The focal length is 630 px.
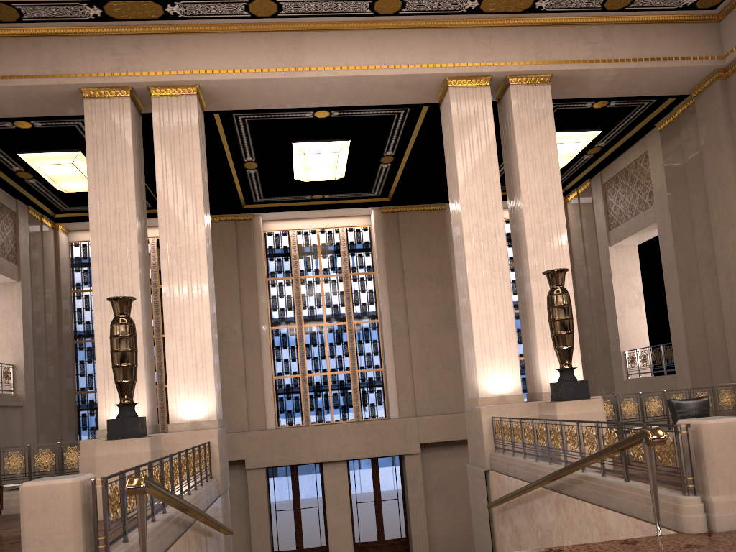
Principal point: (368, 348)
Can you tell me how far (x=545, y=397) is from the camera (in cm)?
1005

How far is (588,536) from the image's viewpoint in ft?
20.5

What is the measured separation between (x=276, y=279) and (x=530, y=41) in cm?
909

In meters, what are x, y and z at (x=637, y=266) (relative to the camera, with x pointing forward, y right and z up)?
(15.52, 6.60, 2.02)

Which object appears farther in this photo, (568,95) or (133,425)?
(568,95)

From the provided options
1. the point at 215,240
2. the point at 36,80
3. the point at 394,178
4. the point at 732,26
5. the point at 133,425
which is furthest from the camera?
the point at 215,240

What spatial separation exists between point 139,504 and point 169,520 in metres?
1.78

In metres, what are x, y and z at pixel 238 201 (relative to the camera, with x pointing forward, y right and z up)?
(15.72, -3.20, 3.65)

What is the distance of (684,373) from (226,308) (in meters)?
10.8

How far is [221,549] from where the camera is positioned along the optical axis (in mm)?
8800

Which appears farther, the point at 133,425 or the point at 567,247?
the point at 567,247

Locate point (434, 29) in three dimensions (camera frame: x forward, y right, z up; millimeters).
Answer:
(10291, 1080, 5194)

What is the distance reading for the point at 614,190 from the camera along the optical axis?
595 inches

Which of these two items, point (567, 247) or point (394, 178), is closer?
point (567, 247)

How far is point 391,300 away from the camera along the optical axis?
16.8m

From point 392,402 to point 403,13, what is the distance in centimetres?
943

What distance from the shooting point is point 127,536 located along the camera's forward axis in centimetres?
481

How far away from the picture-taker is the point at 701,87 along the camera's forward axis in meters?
11.4

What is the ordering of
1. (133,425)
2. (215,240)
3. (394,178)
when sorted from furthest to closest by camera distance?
(215,240), (394,178), (133,425)

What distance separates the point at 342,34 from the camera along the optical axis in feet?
33.2

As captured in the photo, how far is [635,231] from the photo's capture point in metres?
14.3

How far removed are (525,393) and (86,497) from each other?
1464 centimetres

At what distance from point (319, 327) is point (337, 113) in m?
6.72
